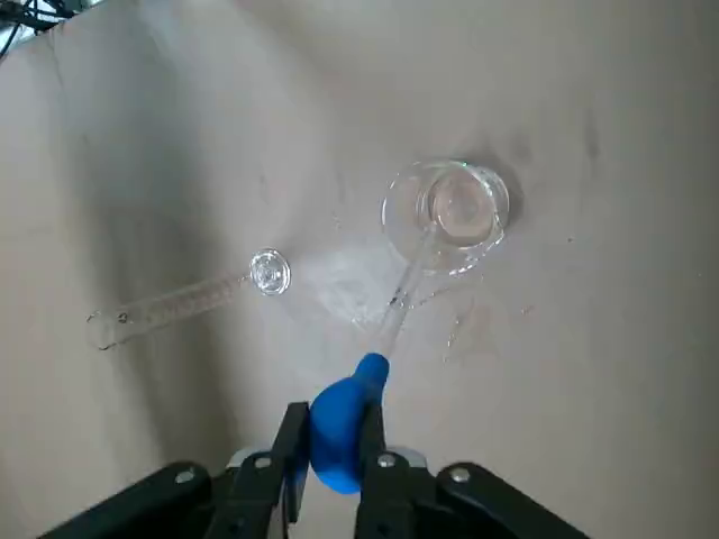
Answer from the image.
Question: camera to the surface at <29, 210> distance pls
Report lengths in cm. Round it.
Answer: Depth: 74 cm.

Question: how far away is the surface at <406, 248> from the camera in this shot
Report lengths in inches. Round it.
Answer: Maybe 19 in.

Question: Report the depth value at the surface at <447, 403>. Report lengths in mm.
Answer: Approximately 496 mm.

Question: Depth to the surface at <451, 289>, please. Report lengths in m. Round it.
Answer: Roughly 0.47 m.

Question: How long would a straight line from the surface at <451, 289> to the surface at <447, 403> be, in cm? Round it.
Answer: I get 14 cm.

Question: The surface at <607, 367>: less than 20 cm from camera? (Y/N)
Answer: N

